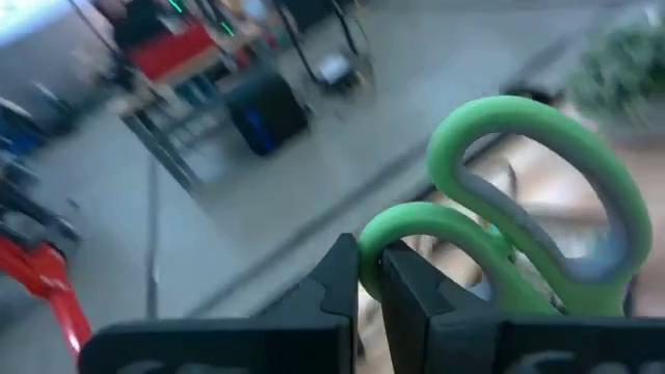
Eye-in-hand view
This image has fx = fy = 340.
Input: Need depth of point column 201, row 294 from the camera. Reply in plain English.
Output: Point column 201, row 294 sits about 1.88 m away.
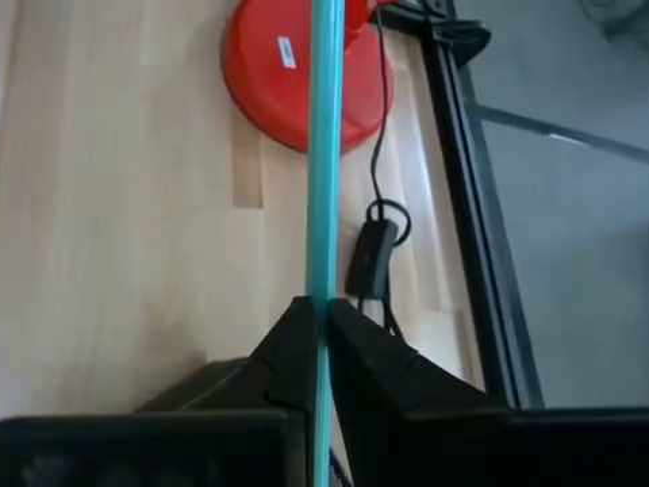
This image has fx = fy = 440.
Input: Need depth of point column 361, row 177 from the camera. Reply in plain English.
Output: Point column 361, row 177 sits about 0.37 m away.
